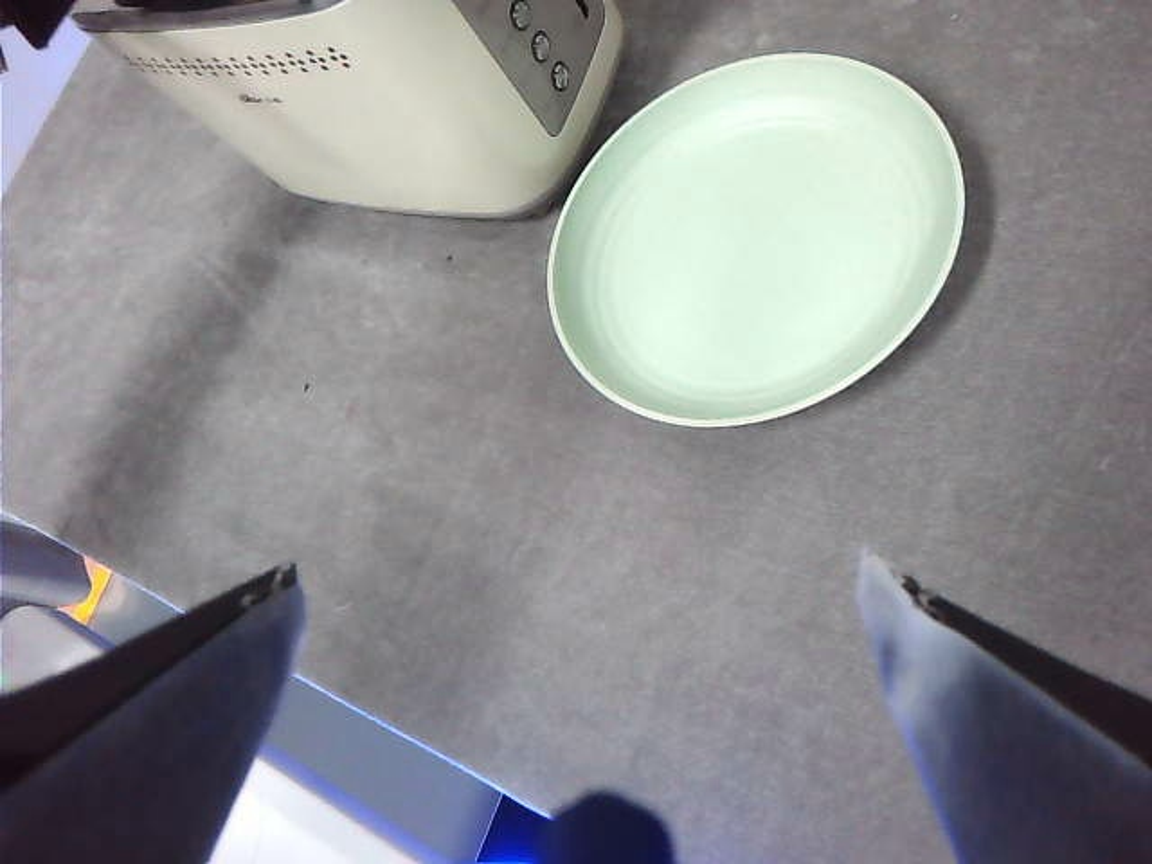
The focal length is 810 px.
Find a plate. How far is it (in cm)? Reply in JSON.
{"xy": [758, 238], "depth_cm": 38.6}
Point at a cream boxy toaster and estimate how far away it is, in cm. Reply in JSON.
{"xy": [414, 107], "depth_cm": 38.1}
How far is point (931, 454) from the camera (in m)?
0.34
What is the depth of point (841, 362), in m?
0.35
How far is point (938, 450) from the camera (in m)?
0.34
